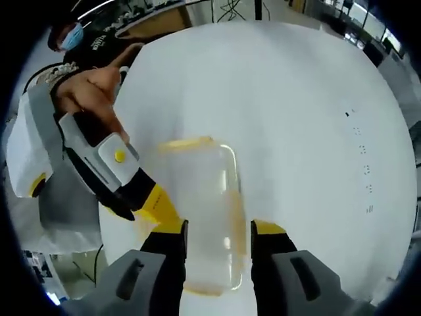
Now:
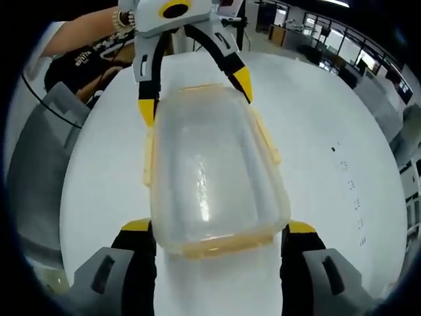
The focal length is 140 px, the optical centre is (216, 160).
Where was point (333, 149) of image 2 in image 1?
[346, 114]
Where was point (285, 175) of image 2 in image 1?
[302, 128]
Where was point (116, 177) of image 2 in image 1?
[159, 131]
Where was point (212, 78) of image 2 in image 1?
[237, 46]
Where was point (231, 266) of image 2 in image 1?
[257, 198]
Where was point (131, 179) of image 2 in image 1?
[174, 130]
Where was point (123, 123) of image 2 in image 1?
[160, 88]
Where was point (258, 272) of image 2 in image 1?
[278, 207]
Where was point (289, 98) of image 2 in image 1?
[307, 65]
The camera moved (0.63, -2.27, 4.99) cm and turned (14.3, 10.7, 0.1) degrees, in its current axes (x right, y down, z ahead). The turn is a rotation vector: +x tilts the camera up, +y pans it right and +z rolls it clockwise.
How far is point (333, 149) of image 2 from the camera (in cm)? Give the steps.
Same point in image 1: (346, 114)
Lens distortion: too large to triangulate
Depth ≈ 21.1 cm
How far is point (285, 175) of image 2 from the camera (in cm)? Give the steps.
Same point in image 1: (302, 128)
Lens distortion: too large to triangulate
Depth ≈ 18.4 cm
